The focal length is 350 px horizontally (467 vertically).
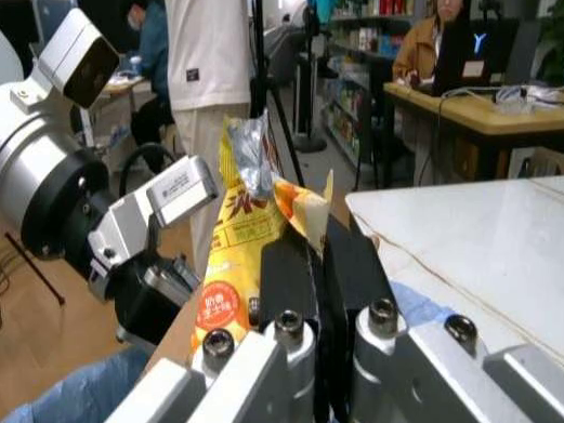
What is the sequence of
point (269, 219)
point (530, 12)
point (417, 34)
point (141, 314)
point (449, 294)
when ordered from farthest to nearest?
point (530, 12) > point (417, 34) > point (449, 294) > point (141, 314) > point (269, 219)

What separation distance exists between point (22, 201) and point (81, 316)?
5.886 feet

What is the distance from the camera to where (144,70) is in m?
2.68

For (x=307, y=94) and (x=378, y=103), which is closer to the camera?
(x=378, y=103)

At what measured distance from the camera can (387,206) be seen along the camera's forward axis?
2.241ft

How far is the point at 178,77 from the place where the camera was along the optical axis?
44.55 inches

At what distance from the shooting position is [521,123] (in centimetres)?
124.4

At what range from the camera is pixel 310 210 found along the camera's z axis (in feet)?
0.39

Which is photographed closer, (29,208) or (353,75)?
(29,208)

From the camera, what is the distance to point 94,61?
24.5cm

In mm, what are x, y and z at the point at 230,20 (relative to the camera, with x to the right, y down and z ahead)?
(-161, -448, 1101)

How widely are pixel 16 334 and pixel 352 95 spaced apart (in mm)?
2890

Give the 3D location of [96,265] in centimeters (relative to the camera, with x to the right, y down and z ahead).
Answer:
(-12.5, 2.7, 23.3)

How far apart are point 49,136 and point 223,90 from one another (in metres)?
0.92

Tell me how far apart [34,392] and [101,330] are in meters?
0.34

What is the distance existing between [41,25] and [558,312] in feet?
14.40

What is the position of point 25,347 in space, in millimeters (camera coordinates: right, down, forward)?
(-1198, 478, 1581)

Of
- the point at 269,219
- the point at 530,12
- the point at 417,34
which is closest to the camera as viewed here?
the point at 269,219

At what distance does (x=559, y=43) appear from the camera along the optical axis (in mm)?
2290

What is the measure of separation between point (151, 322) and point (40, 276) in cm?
208.8

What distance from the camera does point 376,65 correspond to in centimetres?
250.4

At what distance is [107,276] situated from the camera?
0.23 metres

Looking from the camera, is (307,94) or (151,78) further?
(307,94)
